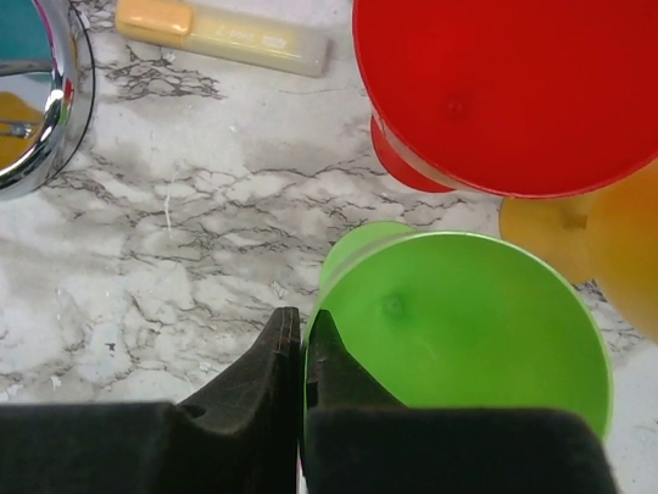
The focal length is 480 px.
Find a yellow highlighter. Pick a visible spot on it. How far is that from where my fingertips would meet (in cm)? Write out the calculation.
Where the fingertips would meet: at (305, 322), depth ≈ 14.9 cm
Yellow highlighter: at (154, 18), depth ≈ 25.5 cm
Ahead = object depth − fingertip depth = 25.5 − 14.9 = 10.6 cm
Right of the fingertips ≈ -8.6 cm
Down from the fingertips ≈ -14.9 cm
Distance = √(ahead² + right² + down²) = √(10.6² + (-8.6)² + (-14.9)²) = 20.2 cm
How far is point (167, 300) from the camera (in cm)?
29.5
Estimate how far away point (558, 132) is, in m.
0.121
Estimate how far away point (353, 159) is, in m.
0.274
